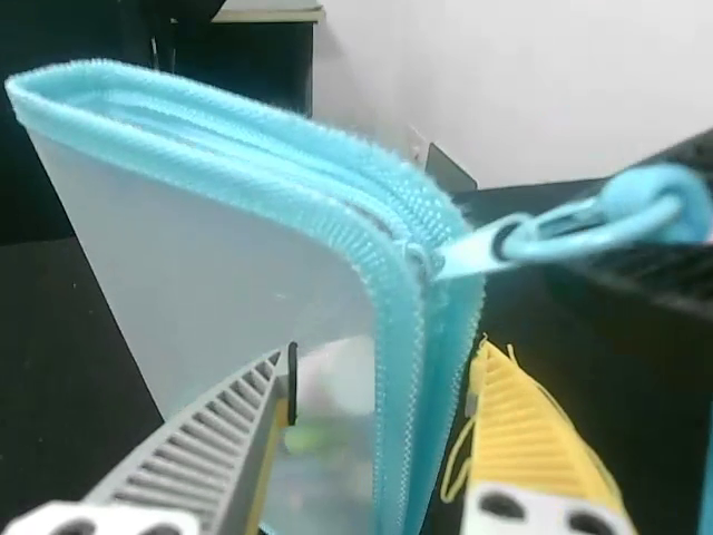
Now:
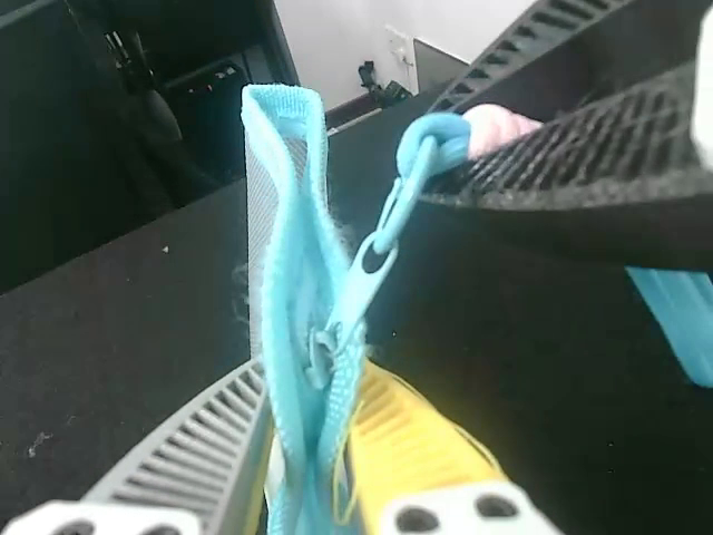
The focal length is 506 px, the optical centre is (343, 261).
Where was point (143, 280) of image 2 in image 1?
[61, 300]
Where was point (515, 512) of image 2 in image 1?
on the gripper
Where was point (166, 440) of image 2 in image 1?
on the gripper
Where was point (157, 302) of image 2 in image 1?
[69, 331]
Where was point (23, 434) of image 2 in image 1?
out of view
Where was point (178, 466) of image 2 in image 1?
on the gripper
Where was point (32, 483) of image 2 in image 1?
out of view
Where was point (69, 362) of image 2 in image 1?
out of view
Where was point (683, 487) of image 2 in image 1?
out of view
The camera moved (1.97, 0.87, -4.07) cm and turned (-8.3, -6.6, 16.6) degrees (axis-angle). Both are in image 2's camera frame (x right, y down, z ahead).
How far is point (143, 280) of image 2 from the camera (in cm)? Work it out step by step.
In image 1: (61, 300)
Lens distortion: small
Without the rotation = (61, 300) rotated by (8.3, 6.6, -16.6) degrees = (146, 293)
Shift in y = 293 - 280 = 13 px
Pixels from centre = 293 - 261 = 32 px
Depth = (focal length × move down - pixels from centre × move ahead) / shift = (506 × 0.87 - 32 × (-4.07)) / 13 = (440.22 - (-130.24)) / 13 = 570.46 / 13 = 43.9 cm
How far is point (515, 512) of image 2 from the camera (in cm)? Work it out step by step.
In image 1: it moves with the camera, so can't triangulate
Estimated depth ≈ 7.2 cm
